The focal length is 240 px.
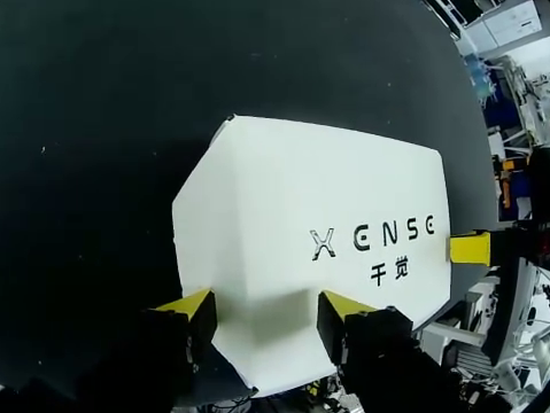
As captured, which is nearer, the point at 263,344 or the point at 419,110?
the point at 263,344

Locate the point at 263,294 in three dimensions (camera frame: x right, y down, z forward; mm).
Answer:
(-5, 38, 99)

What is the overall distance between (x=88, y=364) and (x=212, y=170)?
0.151 m

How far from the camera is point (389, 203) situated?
140mm

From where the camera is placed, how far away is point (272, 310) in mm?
100

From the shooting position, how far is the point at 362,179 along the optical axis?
0.431 feet

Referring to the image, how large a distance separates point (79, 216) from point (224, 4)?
7.86 inches

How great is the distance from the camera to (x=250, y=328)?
9.6cm

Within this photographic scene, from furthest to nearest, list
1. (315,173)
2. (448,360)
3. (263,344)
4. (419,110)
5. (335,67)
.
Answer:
(448,360), (419,110), (335,67), (315,173), (263,344)

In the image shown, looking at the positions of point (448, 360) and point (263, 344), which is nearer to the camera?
point (263, 344)

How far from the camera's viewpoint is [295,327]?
10.4 centimetres

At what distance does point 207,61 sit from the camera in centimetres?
14.4

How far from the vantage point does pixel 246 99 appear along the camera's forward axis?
154mm

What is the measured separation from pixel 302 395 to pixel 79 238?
1.102m

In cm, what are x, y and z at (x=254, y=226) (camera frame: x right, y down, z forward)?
(-0.9, 0.8, 10.0)

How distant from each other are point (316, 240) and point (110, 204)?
114 millimetres

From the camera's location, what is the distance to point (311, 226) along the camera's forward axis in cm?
11.2
